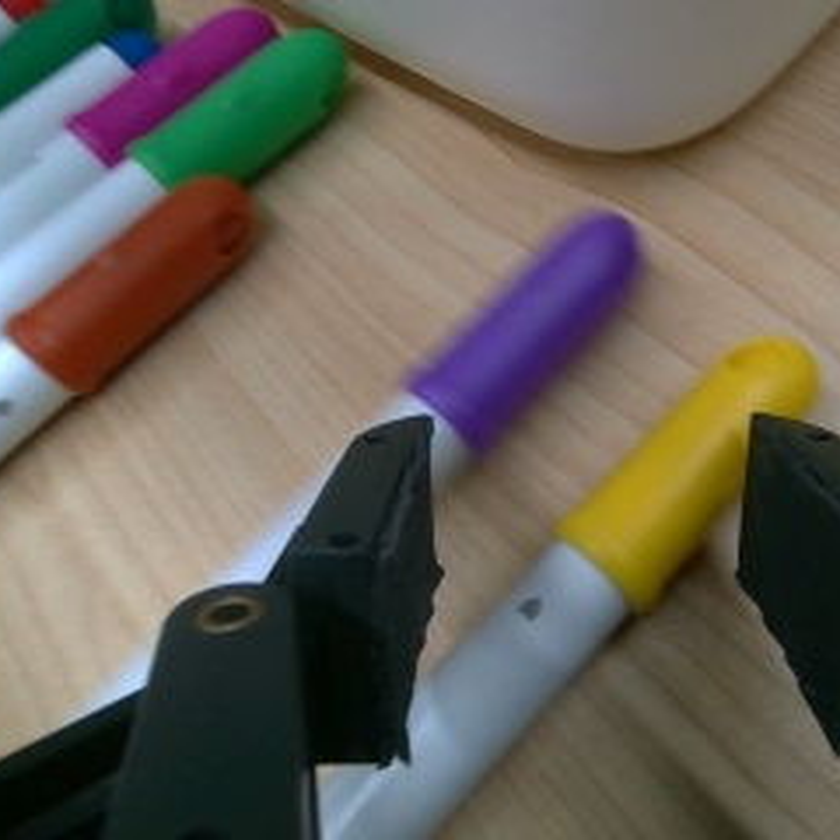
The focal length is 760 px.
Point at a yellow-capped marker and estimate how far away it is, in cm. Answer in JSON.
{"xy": [684, 470], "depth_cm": 11.4}
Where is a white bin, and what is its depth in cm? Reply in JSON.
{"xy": [572, 61], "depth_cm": 12.0}
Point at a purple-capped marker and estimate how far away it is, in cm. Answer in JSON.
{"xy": [526, 327], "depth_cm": 12.4}
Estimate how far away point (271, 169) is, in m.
0.159
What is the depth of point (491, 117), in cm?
15.9
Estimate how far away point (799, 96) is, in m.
0.153
